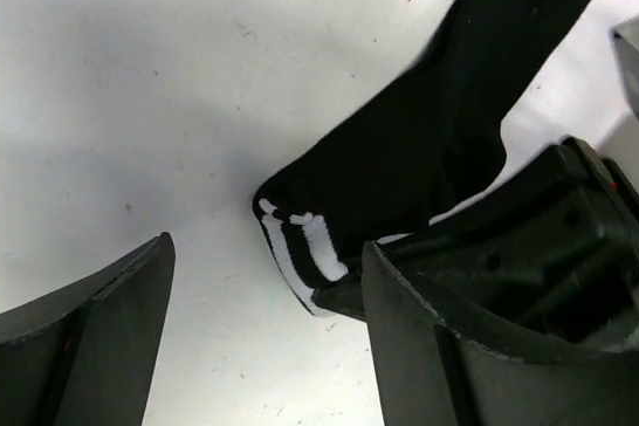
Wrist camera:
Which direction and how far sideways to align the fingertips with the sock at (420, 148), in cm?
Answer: Right 7.4 centimetres.
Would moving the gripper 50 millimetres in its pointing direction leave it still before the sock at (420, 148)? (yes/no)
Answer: Yes.
